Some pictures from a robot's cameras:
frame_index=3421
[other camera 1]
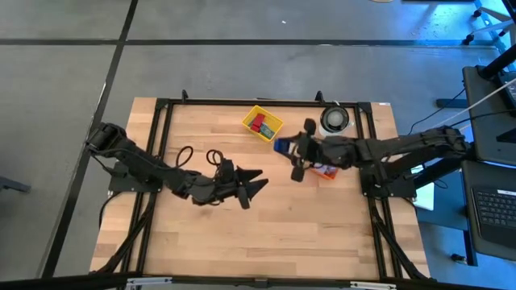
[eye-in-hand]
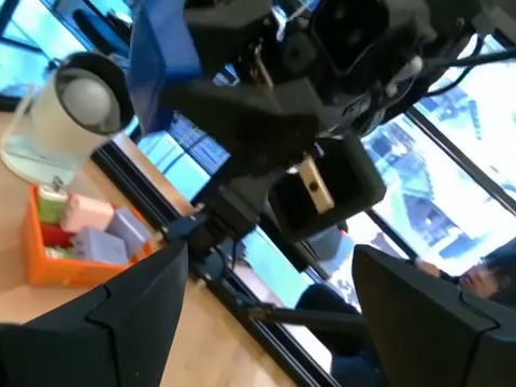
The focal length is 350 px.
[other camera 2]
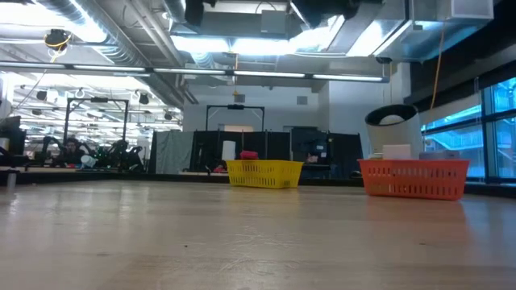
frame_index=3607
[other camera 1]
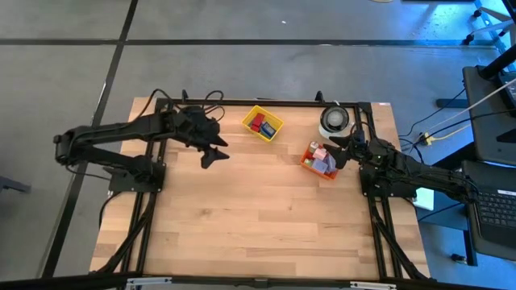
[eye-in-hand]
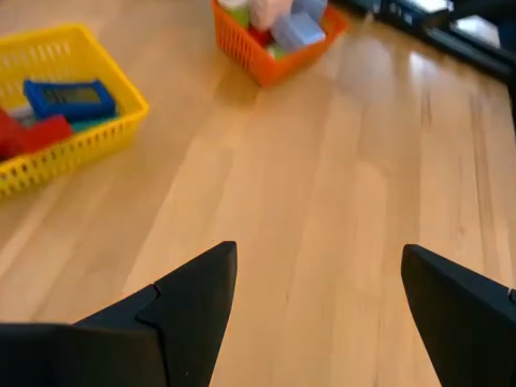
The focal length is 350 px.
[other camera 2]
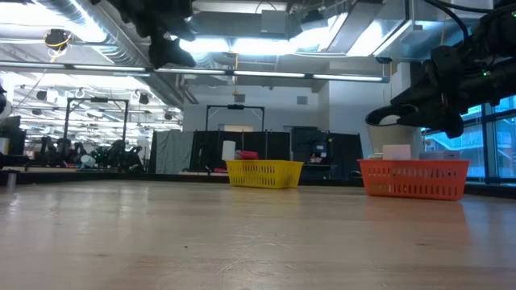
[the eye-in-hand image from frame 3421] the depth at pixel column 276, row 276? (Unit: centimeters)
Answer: 81.3 cm from the camera.
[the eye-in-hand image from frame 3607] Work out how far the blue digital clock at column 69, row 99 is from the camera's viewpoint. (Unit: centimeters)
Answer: The blue digital clock at column 69, row 99 sits about 31.2 cm away.
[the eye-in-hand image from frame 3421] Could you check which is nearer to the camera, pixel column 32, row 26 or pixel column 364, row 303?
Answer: Pixel column 364, row 303 is the nearer one.
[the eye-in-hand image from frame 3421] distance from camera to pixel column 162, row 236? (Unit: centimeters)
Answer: Depth: 58.6 cm.
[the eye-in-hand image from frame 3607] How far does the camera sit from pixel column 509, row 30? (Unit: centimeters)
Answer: It's 66.0 cm away.
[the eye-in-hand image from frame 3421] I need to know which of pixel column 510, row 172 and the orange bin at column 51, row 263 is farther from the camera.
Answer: Pixel column 510, row 172 lies farther out.
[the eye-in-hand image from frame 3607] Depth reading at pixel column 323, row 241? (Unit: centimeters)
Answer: Roughly 36.1 cm.
